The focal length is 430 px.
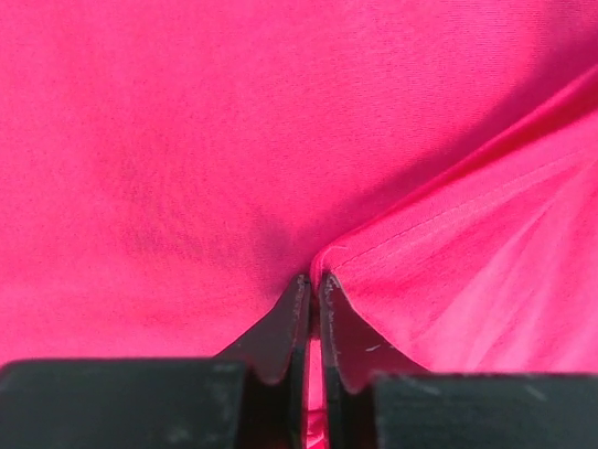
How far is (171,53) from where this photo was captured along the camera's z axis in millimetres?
121

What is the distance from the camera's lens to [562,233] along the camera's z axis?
16.8cm

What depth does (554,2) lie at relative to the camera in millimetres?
136

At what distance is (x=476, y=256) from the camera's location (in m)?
0.161

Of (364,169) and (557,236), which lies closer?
(364,169)

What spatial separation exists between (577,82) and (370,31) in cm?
7.8

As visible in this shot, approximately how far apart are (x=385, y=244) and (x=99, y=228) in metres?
0.093

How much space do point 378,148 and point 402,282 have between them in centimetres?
5.2

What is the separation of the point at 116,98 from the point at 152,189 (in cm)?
2.7

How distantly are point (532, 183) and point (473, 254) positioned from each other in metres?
0.033

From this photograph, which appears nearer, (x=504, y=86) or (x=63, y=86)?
(x=63, y=86)

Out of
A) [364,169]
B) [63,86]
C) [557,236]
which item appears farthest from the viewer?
[557,236]

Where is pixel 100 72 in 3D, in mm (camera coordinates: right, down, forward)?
(-54, -42, 119)

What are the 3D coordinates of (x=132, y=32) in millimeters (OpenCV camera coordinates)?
(-45, -52, 118)

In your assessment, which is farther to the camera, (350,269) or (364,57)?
(350,269)

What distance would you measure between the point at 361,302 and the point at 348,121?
0.066 m

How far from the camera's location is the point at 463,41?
0.444 ft

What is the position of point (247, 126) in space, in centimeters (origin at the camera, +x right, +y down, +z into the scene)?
(-1.5, -3.0, 13.1)

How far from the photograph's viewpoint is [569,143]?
0.151 meters

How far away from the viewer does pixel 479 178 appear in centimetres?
14.9

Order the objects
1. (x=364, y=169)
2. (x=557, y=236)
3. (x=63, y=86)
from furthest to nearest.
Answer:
(x=557, y=236) → (x=364, y=169) → (x=63, y=86)

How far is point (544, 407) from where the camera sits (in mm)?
31

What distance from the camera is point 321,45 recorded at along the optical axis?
128mm
